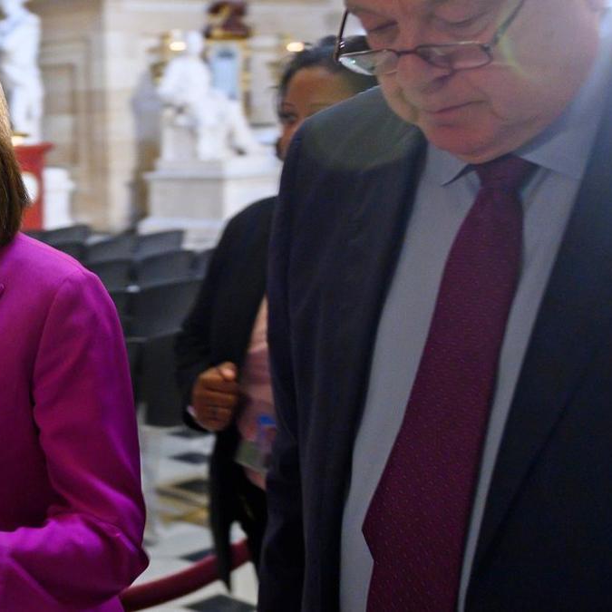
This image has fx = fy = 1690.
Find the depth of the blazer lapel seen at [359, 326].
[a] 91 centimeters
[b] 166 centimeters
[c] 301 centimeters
b
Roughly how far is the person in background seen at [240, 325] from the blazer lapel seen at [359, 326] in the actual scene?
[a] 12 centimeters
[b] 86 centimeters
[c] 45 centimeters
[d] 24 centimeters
b
